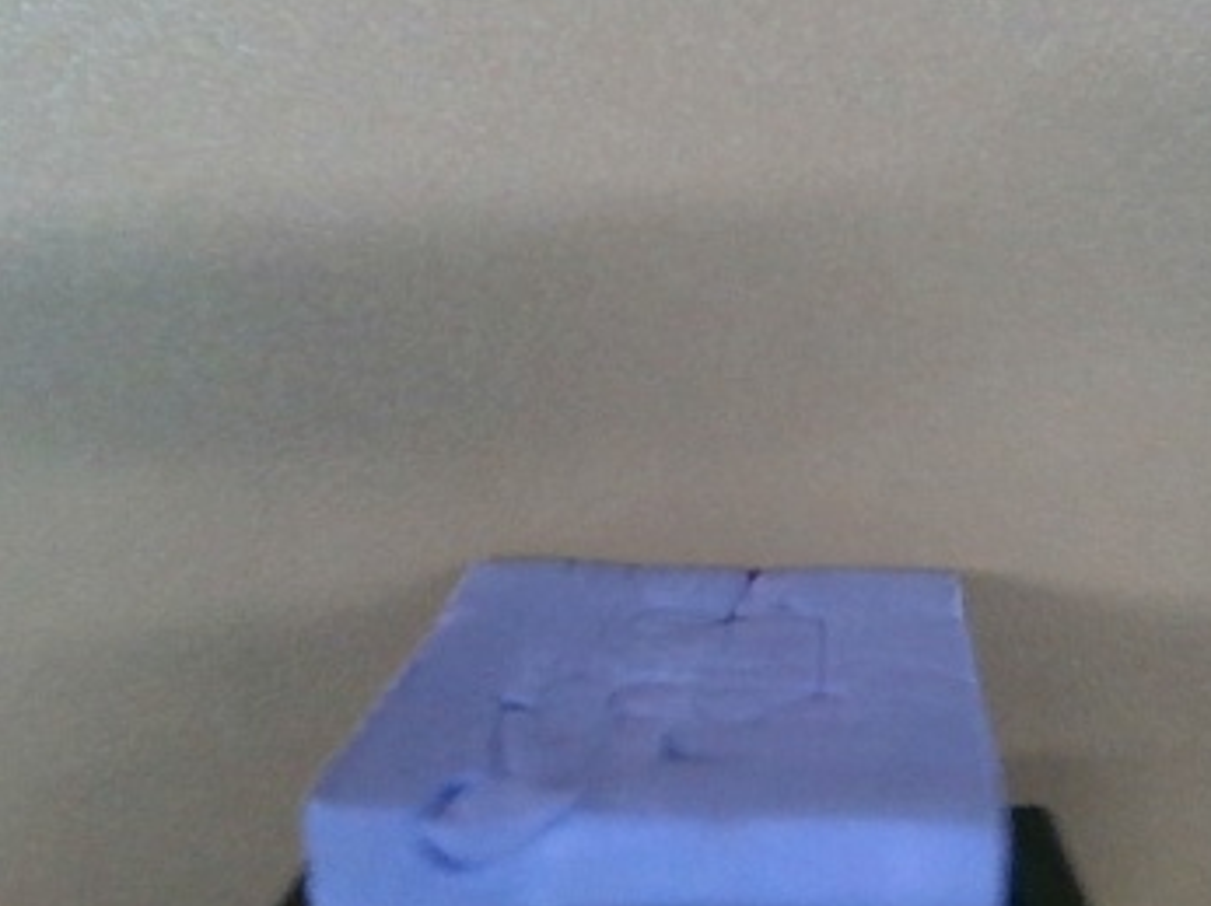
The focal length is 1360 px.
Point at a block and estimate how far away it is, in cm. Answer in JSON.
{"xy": [659, 837], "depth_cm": 11.6}
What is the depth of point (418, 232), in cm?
16.5
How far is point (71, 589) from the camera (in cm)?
17.9
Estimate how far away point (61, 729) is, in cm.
18.4
